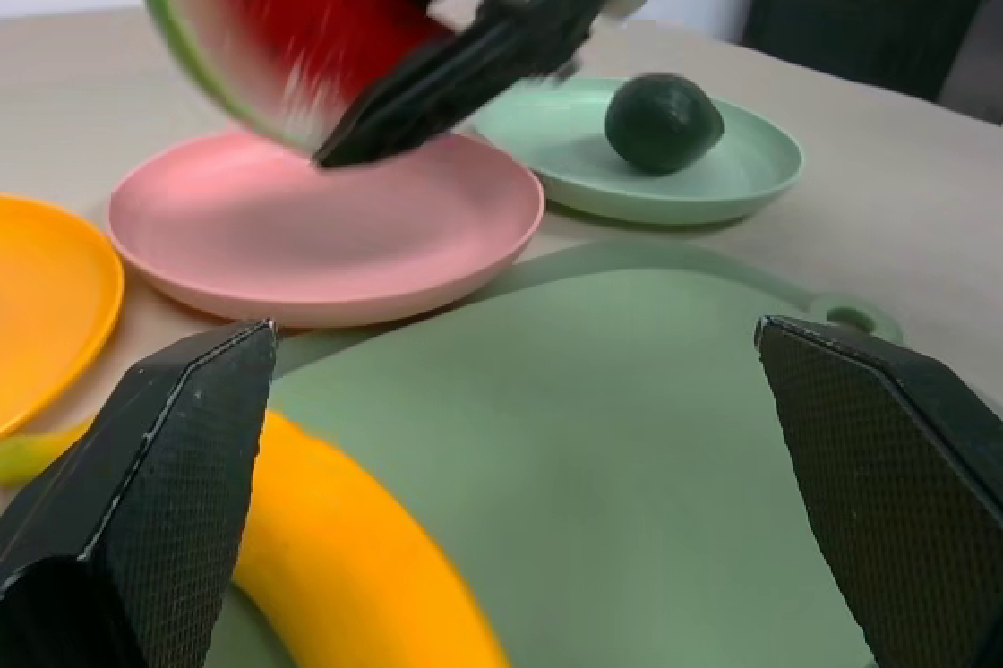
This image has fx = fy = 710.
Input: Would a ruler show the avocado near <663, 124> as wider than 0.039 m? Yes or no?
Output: Yes.
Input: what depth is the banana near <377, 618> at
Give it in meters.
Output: 0.137 m from the camera.
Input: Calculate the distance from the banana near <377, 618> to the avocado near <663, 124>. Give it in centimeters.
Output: Around 32.0 cm, point to point.
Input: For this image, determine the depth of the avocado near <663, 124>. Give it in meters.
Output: Roughly 0.387 m from the viewpoint.
